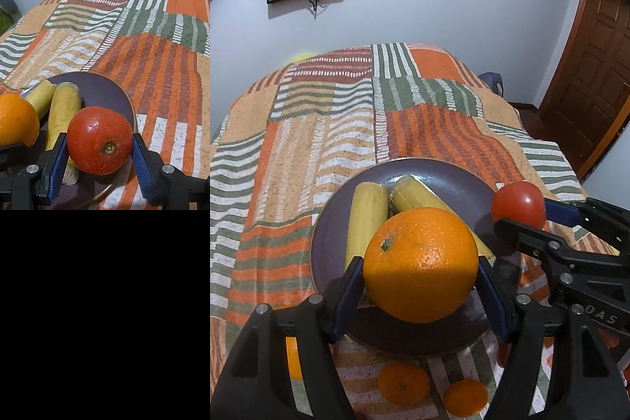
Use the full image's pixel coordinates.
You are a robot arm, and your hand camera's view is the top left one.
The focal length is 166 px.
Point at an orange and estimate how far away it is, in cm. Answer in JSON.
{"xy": [6, 120], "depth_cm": 11.5}
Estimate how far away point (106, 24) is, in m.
0.343
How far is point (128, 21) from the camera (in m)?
0.345
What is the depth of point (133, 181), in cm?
13.8
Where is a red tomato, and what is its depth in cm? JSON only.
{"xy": [101, 140], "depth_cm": 9.5}
